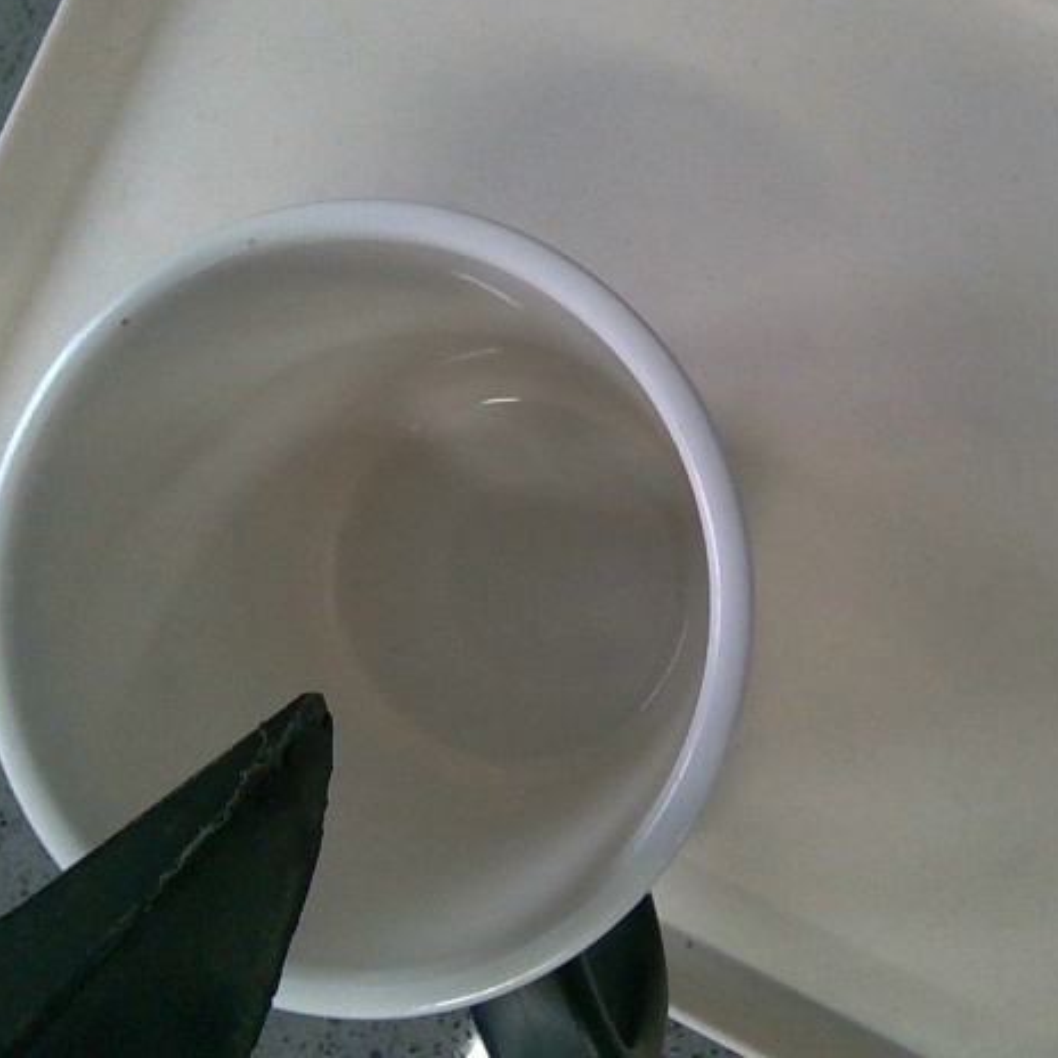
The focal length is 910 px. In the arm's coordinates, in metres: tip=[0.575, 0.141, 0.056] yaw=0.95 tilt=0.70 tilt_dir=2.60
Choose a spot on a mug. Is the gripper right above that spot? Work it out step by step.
Mug: at (372, 459)
Where the gripper would land: (705, 725)
Error right in the image ≈ -0.067 m
Error up in the image ≈ 0.048 m
Image right, in the arm's axes = (cos(yaw), sin(yaw)) = (cos(0.95), sin(0.95)) = (0.582, 0.813)
Image up, in the arm's axes = (-sin(yaw), cos(yaw)) = (-0.813, 0.582)
Move = error right × image right + error up × image up = -0.067 × (0.582, 0.813) + 0.048 × (-0.813, 0.582) = (-0.078, -0.027) m
New position = tip + move = (0.575, 0.141) + (-0.078, -0.027) = (0.497, 0.114) m
Length of the move = √((-0.078)² + (-0.027)²) = 0.083 m
Lined up (within 0.02 m)? 0.083 ≥ 0.02, so no
